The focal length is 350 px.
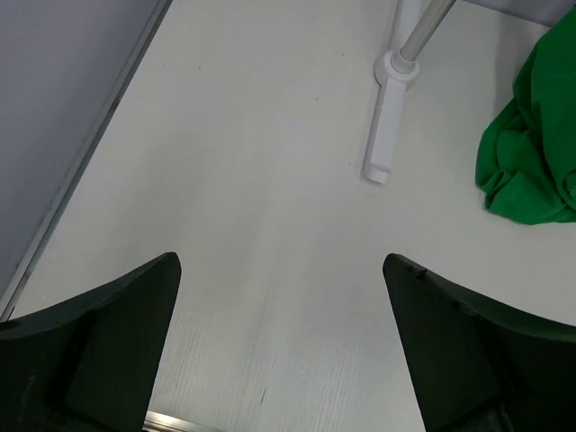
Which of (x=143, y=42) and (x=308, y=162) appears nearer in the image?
(x=308, y=162)

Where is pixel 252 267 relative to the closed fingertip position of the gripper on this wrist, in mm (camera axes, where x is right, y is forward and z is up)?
(-41, 264, -38)

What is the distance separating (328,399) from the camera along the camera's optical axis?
1.241 feet

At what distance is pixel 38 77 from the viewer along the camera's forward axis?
14.66 inches

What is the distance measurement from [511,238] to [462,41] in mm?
326

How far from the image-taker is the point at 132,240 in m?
0.408

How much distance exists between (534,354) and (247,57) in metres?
0.521

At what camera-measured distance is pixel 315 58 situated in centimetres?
51.5

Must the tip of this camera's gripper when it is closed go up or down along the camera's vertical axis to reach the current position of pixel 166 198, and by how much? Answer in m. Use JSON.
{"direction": "up", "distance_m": 0.045}

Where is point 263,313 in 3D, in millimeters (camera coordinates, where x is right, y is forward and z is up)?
(-30, 399, -107)

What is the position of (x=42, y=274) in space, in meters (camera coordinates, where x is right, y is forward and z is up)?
(-0.276, 0.388, -0.061)

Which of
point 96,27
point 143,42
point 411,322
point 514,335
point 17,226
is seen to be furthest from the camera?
point 143,42

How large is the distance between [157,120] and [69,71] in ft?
0.359

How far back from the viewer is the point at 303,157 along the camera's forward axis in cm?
46.3

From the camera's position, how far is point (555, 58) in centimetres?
44.0

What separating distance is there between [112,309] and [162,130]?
0.404 meters

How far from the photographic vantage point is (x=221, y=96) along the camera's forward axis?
47.9cm

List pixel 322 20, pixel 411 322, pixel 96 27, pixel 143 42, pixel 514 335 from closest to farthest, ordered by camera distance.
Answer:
pixel 514 335 < pixel 411 322 < pixel 96 27 < pixel 143 42 < pixel 322 20

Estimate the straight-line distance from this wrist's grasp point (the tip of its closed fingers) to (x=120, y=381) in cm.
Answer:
7.4

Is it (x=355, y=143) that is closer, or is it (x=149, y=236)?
(x=149, y=236)

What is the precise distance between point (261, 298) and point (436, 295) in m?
0.318

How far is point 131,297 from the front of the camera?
10.5 cm

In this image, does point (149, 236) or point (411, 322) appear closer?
point (411, 322)

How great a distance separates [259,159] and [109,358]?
0.382m

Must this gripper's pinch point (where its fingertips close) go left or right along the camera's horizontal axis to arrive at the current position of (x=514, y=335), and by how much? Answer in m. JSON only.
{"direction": "right", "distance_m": 0.046}

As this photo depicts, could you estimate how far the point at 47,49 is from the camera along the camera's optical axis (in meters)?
0.374

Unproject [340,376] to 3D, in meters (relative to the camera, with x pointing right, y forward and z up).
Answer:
(0.057, 0.387, -0.174)
